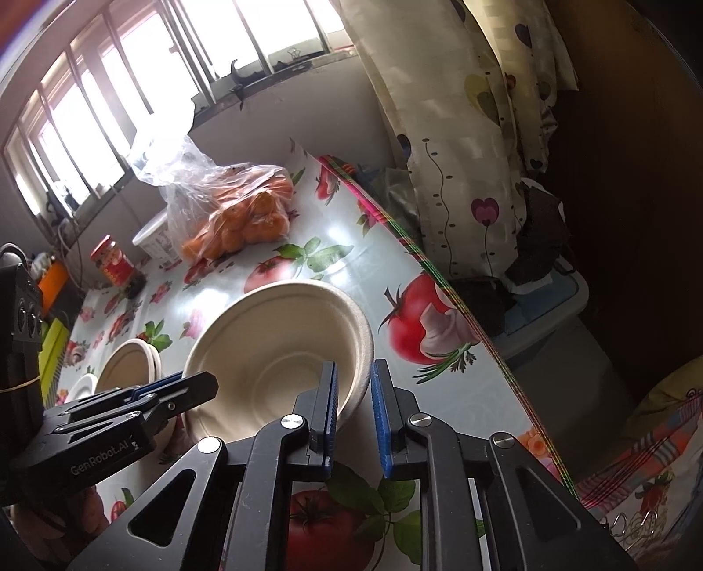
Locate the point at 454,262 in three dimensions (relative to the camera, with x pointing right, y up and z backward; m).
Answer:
(0.165, 0.056, -0.404)

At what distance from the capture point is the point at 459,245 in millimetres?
384

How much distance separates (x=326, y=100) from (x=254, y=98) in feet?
0.522

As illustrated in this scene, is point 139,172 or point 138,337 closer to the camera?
point 139,172

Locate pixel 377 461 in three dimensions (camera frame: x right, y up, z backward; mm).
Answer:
(16, -97, -139)

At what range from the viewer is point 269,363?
19.7 centimetres

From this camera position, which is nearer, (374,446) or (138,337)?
(374,446)

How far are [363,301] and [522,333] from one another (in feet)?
1.459

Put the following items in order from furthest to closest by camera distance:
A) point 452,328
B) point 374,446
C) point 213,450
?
1. point 452,328
2. point 374,446
3. point 213,450

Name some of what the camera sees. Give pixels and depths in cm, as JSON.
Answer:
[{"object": "curtain", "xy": [475, 131], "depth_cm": 27.4}]

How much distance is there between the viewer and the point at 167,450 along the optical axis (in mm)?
180

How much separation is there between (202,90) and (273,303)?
0.577 m

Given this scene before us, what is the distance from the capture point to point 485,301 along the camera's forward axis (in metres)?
0.508

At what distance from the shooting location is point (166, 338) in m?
0.290

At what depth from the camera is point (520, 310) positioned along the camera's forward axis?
495 mm

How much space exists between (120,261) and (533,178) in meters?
1.033

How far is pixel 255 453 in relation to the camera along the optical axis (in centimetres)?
6.2

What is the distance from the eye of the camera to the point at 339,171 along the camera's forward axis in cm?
33.8
